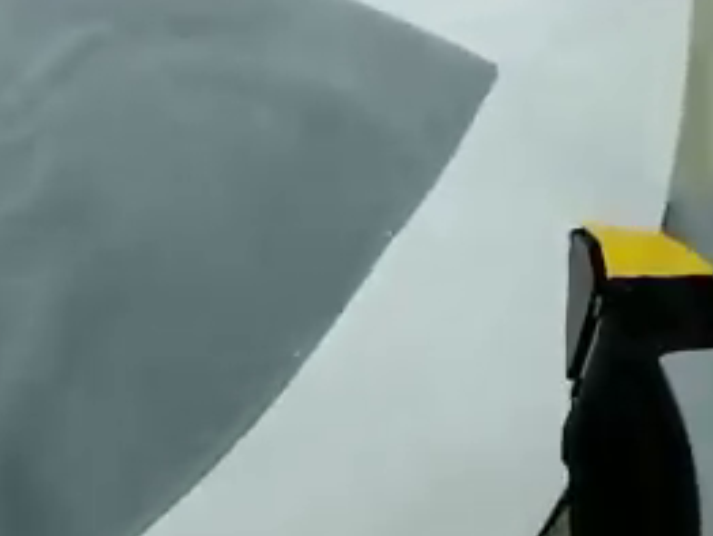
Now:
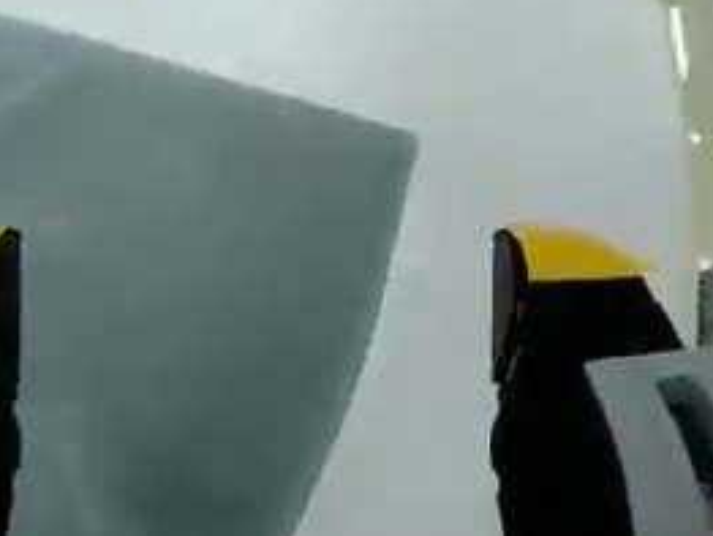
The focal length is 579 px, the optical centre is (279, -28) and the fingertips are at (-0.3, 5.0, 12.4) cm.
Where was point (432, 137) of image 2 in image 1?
[513, 74]
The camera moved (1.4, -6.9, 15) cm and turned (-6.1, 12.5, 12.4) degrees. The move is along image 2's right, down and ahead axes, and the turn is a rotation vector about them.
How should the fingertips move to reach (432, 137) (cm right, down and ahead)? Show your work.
Match in image 1: (513, 74)
Lens distortion: large, but it has little effect on this depth
Corrected for the turn = (513, 74) rotated by (6.1, -12.5, -12.4) degrees = (384, -28)
Disparity in y = -28 - 137 = -165 px
Pixels from centre = -28 - (-28) = 0 px
Depth = (focal length * move down - pixels from centre * move ahead) / disparity = (579 * (-6.9) - 0 * 15) / (-165) = (-3995.1 - 0) / (-165) = -3995.1 / (-165) = 24.2 cm
Right of the camera ≈ 6.8 cm
Down from the camera ≈ 7.3 cm
From the fingertips = (right, down, depth) - fingertips = (6.8, 7.3, 24.2) - (-0.3, 5.0, 12.4) = (7.1, 2.3, 11.8) cm
Would the fingertips close on that exact spot? no
